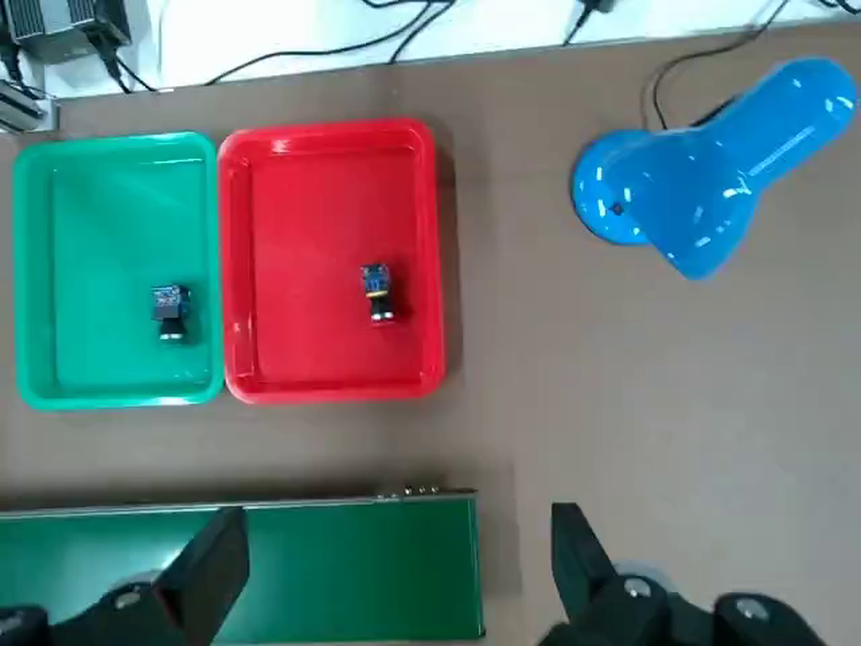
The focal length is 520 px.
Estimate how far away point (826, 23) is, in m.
0.62
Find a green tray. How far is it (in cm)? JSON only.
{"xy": [80, 174], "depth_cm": 66.9}
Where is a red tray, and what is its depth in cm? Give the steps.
Position in the image: (323, 174)
Edge pixels: (327, 125), (338, 400)
Span in the image = sqrt((338 - 327)**2 + (400 - 125)**2) = 275 px
True span ~ 32.9 cm
Depth = focal length * true span / span in the image = 520 * 32.9 / 275 = 62.2 cm
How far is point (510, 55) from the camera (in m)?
0.65
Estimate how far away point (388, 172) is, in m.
0.65
